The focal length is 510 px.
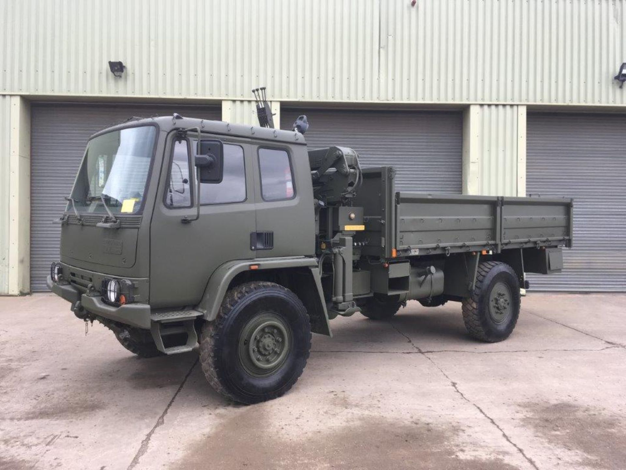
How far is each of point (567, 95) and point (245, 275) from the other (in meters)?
9.28

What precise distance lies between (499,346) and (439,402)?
2.46 metres

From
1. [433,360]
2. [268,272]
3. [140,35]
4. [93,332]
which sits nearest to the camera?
[268,272]

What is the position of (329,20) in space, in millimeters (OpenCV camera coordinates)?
(338, -4480, 10711)

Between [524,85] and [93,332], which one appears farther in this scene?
[524,85]

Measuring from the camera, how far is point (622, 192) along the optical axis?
11648 millimetres

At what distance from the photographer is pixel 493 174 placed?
11.0 m

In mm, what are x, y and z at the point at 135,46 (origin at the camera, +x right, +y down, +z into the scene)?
(-3634, -3867, 10492)

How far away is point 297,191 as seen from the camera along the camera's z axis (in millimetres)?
5223

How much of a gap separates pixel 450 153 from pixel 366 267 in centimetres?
612

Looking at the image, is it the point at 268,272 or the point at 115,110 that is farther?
the point at 115,110

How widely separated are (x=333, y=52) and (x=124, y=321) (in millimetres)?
8195

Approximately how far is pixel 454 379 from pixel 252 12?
846 centimetres

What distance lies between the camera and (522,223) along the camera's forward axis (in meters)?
7.39

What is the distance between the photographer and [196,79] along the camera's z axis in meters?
10.6

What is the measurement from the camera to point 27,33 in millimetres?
10375

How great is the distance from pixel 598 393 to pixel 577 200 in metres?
7.56

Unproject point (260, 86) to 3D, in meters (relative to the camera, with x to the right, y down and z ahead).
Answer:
(-1.08, -3.06, 10.58)

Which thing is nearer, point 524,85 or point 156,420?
point 156,420

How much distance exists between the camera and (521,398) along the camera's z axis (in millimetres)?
4980

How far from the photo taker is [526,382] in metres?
5.45

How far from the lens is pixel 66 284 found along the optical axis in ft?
16.6

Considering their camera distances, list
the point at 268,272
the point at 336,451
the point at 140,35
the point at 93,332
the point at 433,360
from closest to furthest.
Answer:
1. the point at 336,451
2. the point at 268,272
3. the point at 433,360
4. the point at 93,332
5. the point at 140,35
